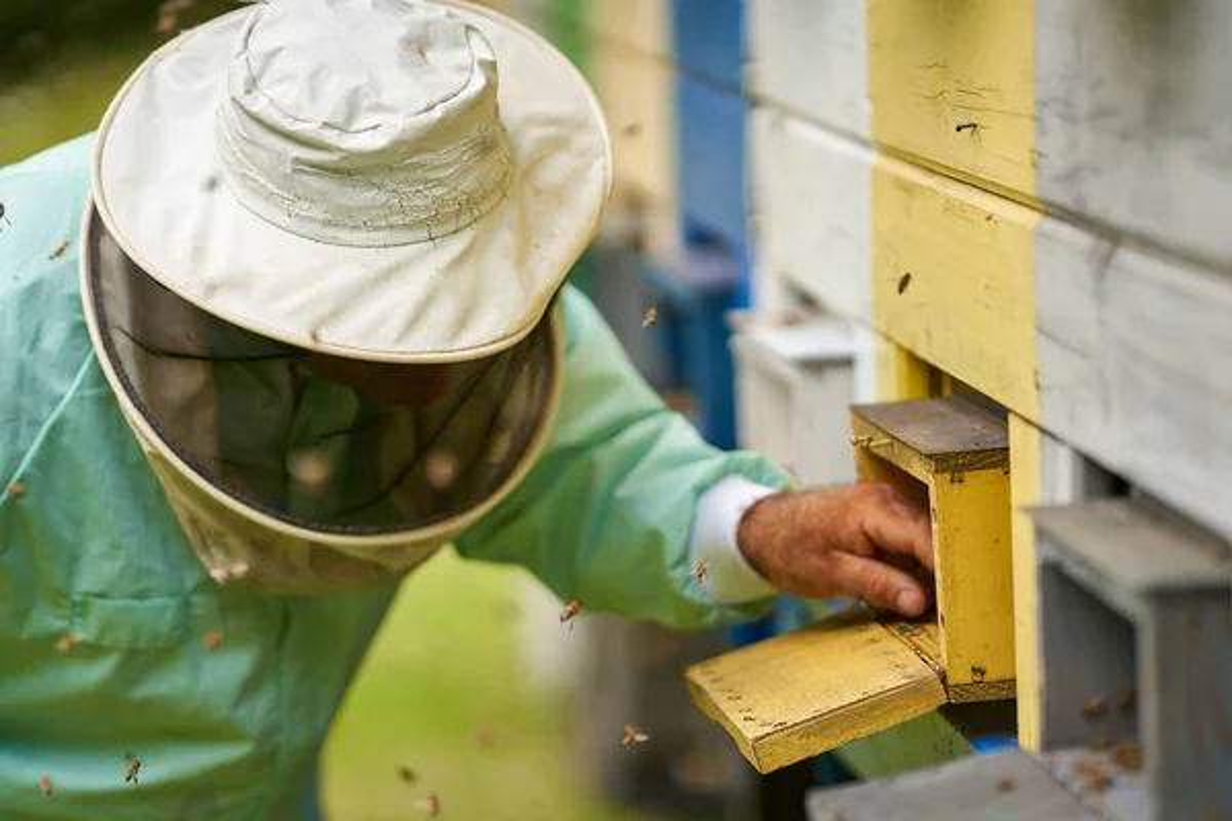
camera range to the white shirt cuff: 1.56 m
